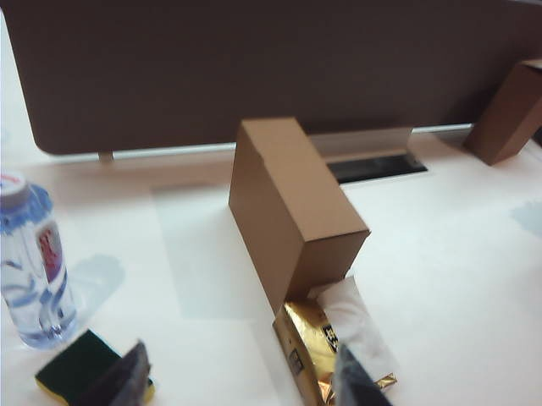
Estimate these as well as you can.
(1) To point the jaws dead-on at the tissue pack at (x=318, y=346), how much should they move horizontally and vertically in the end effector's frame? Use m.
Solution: Shift 0.054 meters right and 0.294 meters down.
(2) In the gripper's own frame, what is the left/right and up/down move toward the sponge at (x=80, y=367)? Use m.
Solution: Move the gripper 0.207 meters left and 0.279 meters down.
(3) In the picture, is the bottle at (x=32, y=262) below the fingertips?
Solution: No.
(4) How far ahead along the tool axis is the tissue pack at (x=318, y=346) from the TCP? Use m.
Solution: It's 0.258 meters.
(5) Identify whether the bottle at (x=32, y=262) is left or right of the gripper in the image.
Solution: Pretty sure it's left.
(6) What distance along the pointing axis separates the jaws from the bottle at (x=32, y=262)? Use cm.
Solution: 21.6 centimeters from the fingertips.
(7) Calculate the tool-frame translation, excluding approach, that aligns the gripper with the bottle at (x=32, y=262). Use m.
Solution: The in-plane displacement from the gripper axis to the bottle at (x=32, y=262) amounts to 0.217 meters left and 0.138 meters down.
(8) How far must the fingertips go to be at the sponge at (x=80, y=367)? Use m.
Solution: I'd put it at 0.408 meters.
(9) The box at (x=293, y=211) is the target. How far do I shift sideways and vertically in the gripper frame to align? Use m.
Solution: To line the gripper up with the box at (x=293, y=211) in its own frame, it should move 0.024 meters right and 0.148 meters down.
